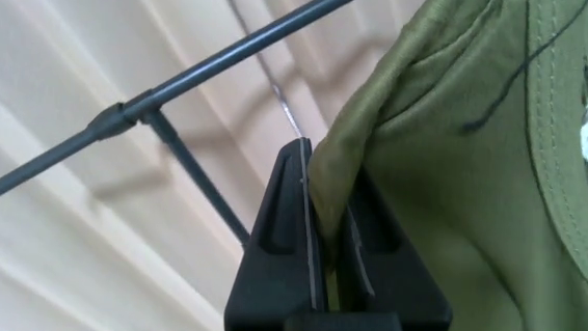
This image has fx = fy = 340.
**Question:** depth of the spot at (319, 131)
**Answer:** approximately 672mm

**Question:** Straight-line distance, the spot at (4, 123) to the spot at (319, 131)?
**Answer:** approximately 558mm

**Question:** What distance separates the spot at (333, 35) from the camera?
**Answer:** approximately 611mm

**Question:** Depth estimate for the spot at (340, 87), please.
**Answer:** approximately 667mm

